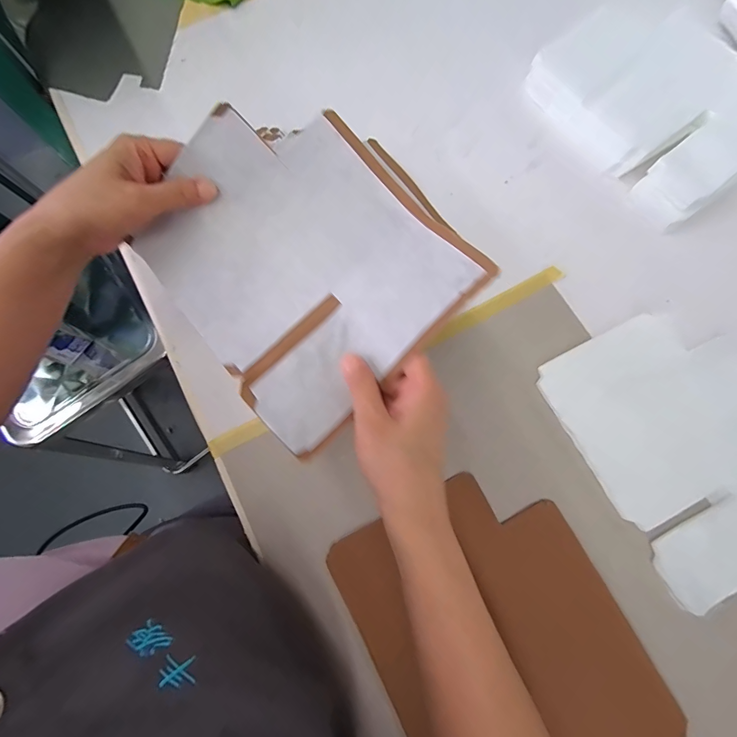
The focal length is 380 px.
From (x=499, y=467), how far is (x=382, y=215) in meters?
0.244

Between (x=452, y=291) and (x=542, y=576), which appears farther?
(x=542, y=576)

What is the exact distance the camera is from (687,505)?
329 mm

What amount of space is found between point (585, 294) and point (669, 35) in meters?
0.316

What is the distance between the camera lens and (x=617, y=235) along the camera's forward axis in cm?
39.6

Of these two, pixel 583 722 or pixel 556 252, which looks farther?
pixel 556 252

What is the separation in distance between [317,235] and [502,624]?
0.355 metres

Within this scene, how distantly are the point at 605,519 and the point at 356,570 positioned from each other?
225 millimetres

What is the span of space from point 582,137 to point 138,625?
563 mm

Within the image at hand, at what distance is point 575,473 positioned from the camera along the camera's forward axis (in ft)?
1.105

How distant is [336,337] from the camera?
10.86 inches

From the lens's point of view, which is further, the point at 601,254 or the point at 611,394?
the point at 601,254

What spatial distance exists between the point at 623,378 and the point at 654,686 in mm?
247

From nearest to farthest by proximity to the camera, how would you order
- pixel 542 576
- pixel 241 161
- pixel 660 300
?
1. pixel 241 161
2. pixel 542 576
3. pixel 660 300

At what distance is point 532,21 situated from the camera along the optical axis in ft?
1.445

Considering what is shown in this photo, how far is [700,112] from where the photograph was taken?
1.298 ft

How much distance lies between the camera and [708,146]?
1.261ft

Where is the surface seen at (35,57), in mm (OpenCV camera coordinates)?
(-399, -373, 452)

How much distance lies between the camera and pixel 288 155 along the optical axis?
29.1 centimetres

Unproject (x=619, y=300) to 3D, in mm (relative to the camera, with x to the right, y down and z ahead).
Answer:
(251, -68, 377)

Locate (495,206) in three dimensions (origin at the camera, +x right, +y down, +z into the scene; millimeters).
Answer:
(138, -176, 410)

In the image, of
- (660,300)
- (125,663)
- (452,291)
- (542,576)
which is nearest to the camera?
(125,663)

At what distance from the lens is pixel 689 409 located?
0.347 metres
